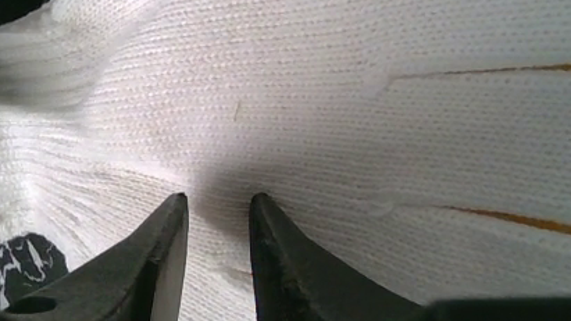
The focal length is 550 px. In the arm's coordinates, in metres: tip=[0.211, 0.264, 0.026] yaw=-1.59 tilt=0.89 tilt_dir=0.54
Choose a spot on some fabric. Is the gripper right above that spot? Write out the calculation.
Fabric: pixel (399, 28)
Going straight down, the gripper lands at: (227, 203)
Gap right in the image ≈ 0.045 m
Gap up in the image ≈ 0.047 m
Image right, in the arm's axes = (cos(yaw), sin(yaw)) = (cos(-1.59), sin(-1.59)) = (-0.019, -1.000)
Image up, in the arm's axes = (-sin(yaw), cos(yaw)) = (1.000, -0.019)
Move = gap right * image right + gap up * image up = 0.045 * (-0.019, -1.000) + 0.047 * (1.000, -0.019) = (0.046, -0.046) m
Goal = tip + move = (0.211, 0.264) + (0.046, -0.046) = (0.257, 0.218) m
Length of the move = sqrt(0.046^2 + (-0.046)^2) = 0.065 m
Lined up (within 0.02 m)? 0.065 >= 0.02, so no
